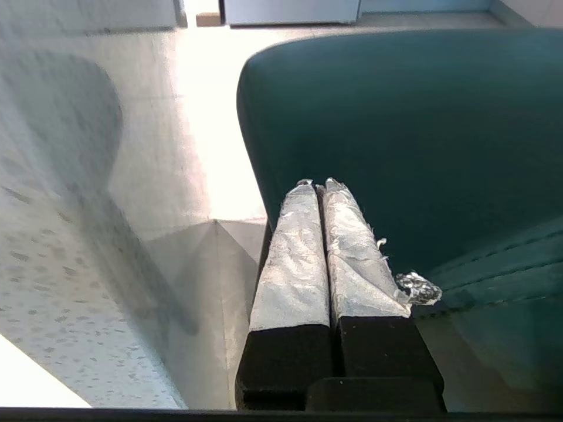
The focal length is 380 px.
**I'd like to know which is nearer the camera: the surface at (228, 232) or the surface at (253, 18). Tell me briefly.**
the surface at (228, 232)

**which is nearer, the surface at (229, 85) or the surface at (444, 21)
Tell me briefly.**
The surface at (229, 85) is in front.

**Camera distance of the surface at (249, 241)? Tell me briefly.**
About 3.2ft.

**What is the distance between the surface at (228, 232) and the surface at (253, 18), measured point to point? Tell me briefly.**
Straight line: 3.8ft.

